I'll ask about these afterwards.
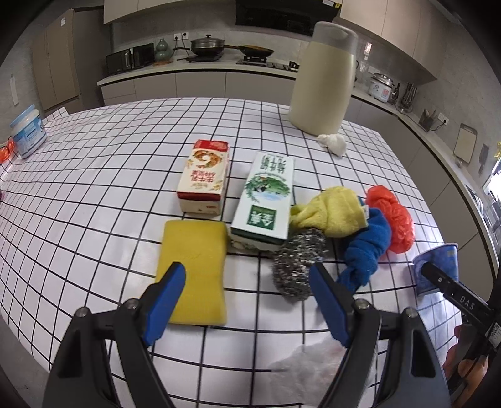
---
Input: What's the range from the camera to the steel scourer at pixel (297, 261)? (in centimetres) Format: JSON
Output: {"result_cm": 15.6}
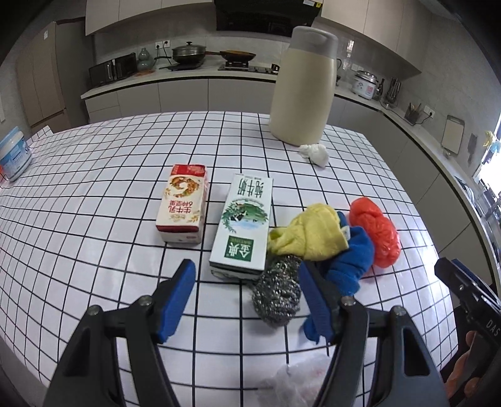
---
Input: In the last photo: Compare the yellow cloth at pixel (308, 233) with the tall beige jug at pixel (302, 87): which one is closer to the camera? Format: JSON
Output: {"result": "yellow cloth"}
